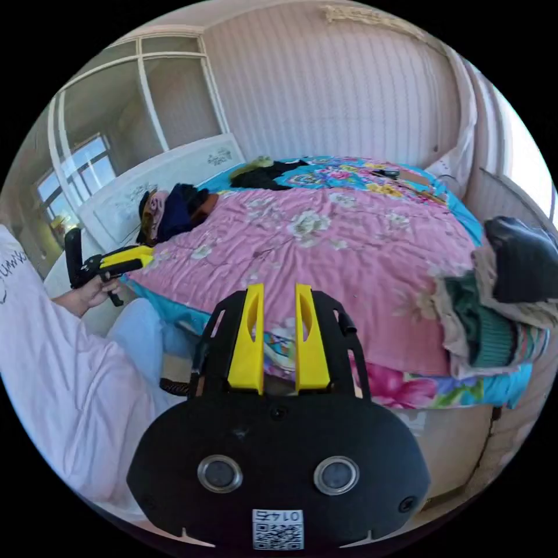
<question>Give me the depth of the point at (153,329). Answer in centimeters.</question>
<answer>It's 43.4 cm away.</answer>
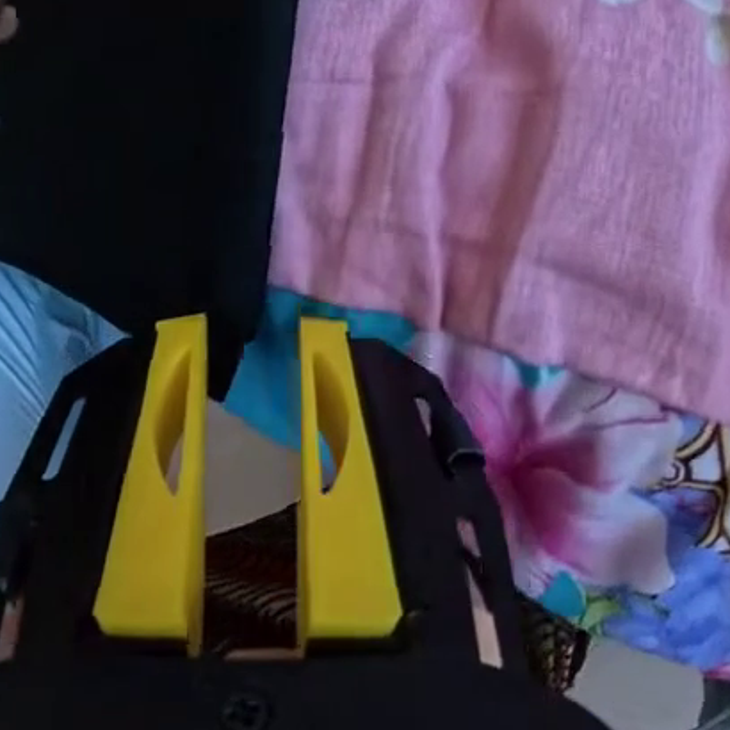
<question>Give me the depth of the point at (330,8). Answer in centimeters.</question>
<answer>It's 12.9 cm away.</answer>
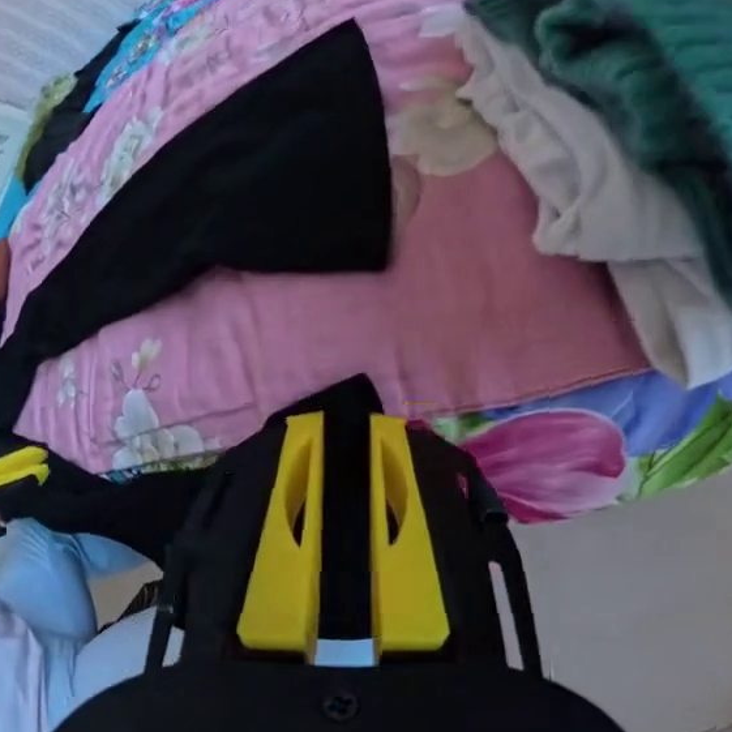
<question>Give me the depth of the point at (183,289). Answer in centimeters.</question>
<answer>It's 24.5 cm away.</answer>
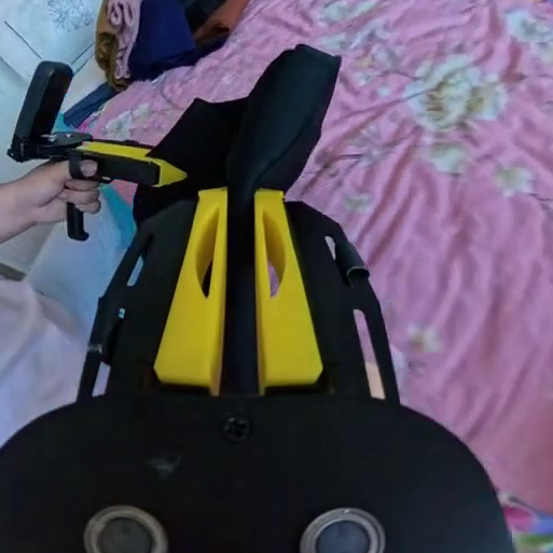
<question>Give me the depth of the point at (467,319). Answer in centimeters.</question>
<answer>It's 28.6 cm away.</answer>
